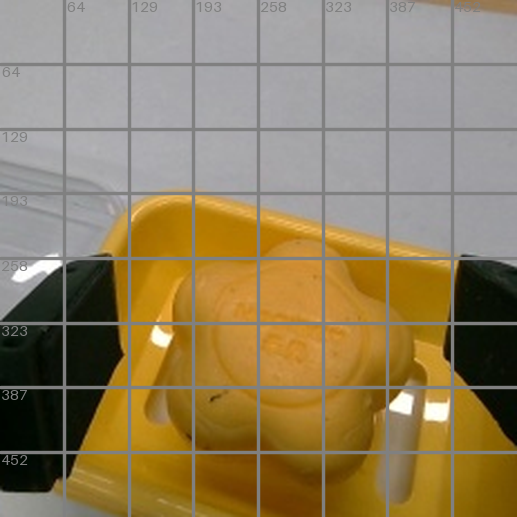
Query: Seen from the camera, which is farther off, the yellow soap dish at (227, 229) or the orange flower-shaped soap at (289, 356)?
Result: the yellow soap dish
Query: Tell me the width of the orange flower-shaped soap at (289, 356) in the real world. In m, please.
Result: about 0.060 m
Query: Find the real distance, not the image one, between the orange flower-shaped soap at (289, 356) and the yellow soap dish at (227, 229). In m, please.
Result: about 0.054 m
